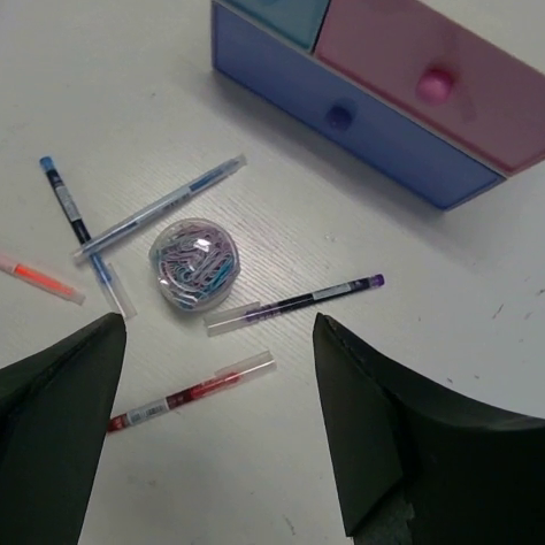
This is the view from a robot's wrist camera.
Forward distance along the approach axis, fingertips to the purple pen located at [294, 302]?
approx. 11.8 centimeters
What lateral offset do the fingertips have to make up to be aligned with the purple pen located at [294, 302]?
right by 4.9 centimeters
